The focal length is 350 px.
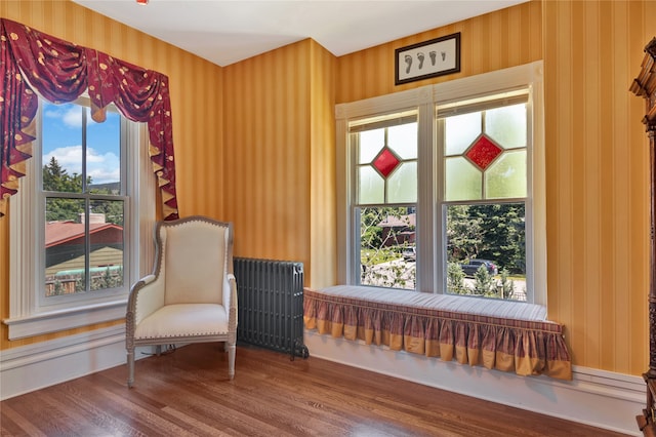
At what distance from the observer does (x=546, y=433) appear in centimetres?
190

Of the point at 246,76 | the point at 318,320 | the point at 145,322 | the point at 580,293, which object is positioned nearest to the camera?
the point at 580,293

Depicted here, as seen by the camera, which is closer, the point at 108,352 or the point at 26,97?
the point at 26,97

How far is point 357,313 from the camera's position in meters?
2.74

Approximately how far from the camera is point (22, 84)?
2.24m

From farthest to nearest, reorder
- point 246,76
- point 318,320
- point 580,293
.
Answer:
point 246,76
point 318,320
point 580,293

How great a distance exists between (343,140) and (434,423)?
234 cm

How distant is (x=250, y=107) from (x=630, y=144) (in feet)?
9.54

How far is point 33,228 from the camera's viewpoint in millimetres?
2371

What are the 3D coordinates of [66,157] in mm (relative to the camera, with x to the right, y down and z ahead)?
(-1925, -448, 2602)

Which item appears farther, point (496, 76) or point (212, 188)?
point (212, 188)

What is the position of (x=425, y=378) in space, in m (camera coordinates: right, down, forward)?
(0.69, 1.12, 2.49)

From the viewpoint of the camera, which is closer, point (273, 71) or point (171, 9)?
point (171, 9)

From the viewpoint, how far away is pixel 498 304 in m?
2.48

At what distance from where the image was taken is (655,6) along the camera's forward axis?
1.89 metres

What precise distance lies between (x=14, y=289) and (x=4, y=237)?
0.34 metres

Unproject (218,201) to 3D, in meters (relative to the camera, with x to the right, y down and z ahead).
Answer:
(-1.11, -0.17, 3.61)

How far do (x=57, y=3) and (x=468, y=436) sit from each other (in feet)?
12.4

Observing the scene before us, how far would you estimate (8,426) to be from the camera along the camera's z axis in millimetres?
1927

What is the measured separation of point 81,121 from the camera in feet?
8.84

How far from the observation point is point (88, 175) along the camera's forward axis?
2.72m

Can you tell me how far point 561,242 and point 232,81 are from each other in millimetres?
3162

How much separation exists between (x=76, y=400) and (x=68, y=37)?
2452 millimetres
